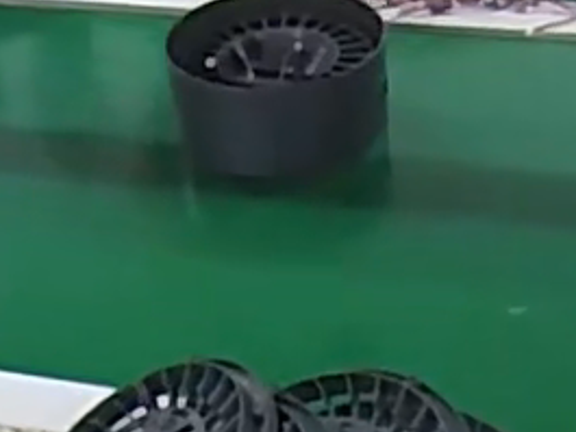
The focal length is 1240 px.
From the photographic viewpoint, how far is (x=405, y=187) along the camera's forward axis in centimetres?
86.5

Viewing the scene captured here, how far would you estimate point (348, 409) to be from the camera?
53.3cm

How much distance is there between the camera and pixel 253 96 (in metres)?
0.785

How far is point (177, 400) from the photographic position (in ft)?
1.786

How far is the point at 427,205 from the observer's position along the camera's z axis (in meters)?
0.863

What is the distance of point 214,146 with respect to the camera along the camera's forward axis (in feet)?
2.611

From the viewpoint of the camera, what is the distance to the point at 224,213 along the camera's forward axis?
0.838 metres

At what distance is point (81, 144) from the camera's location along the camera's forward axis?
1412 millimetres

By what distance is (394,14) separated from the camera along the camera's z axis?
37.95 inches
